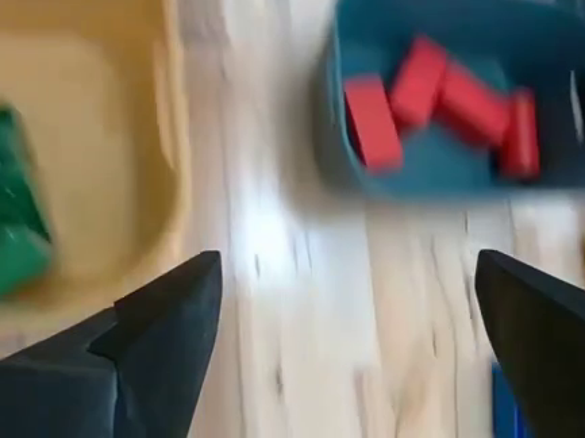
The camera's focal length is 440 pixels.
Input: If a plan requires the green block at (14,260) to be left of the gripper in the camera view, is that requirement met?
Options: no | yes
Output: yes
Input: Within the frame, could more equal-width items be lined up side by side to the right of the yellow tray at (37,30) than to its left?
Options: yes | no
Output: yes
